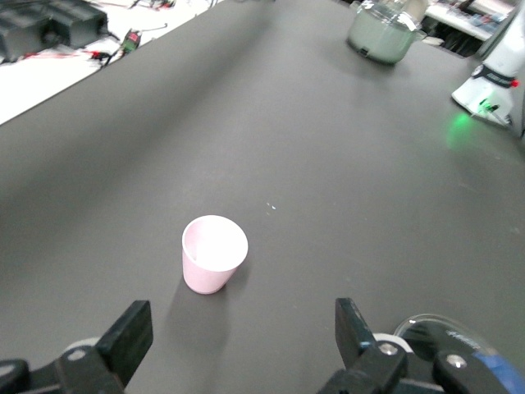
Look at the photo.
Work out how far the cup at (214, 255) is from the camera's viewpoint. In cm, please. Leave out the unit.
41.4
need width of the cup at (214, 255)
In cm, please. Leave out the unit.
7.3
